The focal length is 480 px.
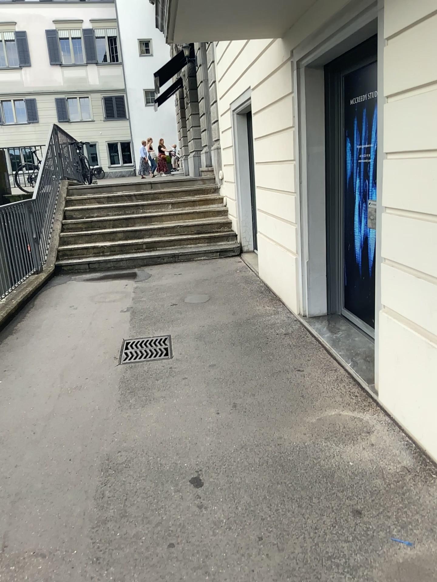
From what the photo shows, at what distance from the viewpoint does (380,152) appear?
7.96 ft

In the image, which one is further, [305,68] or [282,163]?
[282,163]

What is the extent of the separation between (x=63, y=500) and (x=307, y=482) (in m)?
1.10

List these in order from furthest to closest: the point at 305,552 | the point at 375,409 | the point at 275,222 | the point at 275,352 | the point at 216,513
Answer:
the point at 275,222
the point at 275,352
the point at 375,409
the point at 216,513
the point at 305,552

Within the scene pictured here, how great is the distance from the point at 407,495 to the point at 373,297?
185 cm

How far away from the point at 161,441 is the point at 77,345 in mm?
1823

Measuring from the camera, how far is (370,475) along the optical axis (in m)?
2.19

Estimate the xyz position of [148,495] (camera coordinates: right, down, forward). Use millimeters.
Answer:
(-312, 947, 2170)

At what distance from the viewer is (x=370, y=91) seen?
10.9ft

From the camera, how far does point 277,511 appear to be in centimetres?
201

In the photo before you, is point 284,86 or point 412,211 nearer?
point 412,211

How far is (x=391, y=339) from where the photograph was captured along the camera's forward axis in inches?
102

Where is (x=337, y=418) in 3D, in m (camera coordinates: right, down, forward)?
(0.66, 0.74, 2.68)

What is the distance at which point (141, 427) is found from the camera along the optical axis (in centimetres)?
276

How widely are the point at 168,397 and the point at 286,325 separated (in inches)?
60.5

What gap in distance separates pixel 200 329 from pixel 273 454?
202 centimetres

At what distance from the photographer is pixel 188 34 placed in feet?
13.0

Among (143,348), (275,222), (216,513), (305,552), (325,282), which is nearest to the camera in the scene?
(305,552)

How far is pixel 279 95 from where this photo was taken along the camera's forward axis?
439 centimetres

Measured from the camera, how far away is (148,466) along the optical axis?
239cm

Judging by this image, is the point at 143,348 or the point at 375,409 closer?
the point at 375,409

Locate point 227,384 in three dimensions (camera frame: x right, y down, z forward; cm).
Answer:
(7, 66, 323)

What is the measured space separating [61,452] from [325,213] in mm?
2849
